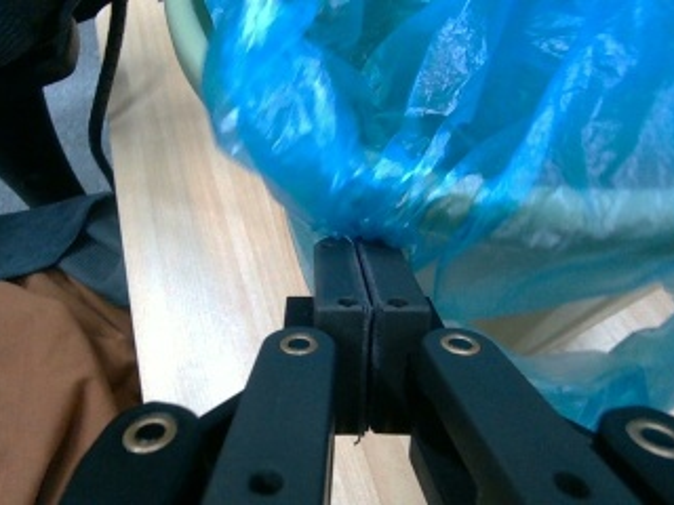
1. Going by depth from the camera, is pixel (672, 449) the nearer one relative to pixel (384, 226)?
yes
2. Is pixel (255, 91) located more distant from the camera compared to pixel (479, 384)?
yes
3. Quick one: depth of pixel (171, 312)?
302 mm
4. which is nearer, pixel (150, 320) or pixel (460, 215)
pixel (460, 215)
5. From pixel (150, 320), how far is pixel (460, 215)?
256 mm
6. I'd like to know the distance between pixel (479, 384) and pixel (384, 226).
51 mm
